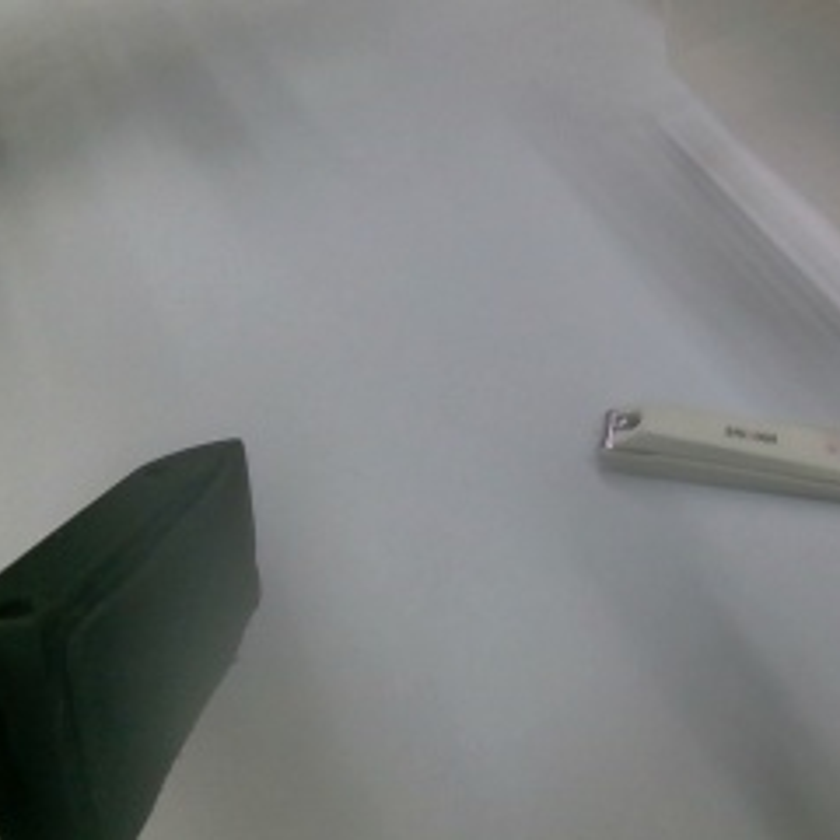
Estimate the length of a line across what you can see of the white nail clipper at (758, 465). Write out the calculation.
Actual size ≈ 1.5 cm
Opposite edges: (755, 489), (764, 423)
Size in the image = √((764 - 755)² + (489 - 423)²) = 67 px
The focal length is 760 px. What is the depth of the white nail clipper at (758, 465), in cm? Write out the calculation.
Depth = focal length × actual size / size in the image = 760 × 1.5 / 67 = 17.0 cm
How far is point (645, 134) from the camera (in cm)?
24.7
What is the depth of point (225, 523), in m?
0.083
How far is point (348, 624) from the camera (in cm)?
17.6
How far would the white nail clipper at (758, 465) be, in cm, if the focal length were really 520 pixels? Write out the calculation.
Depth = focal length × actual size / size in the image = 520 × 1.5 / 67 = 11.6 cm
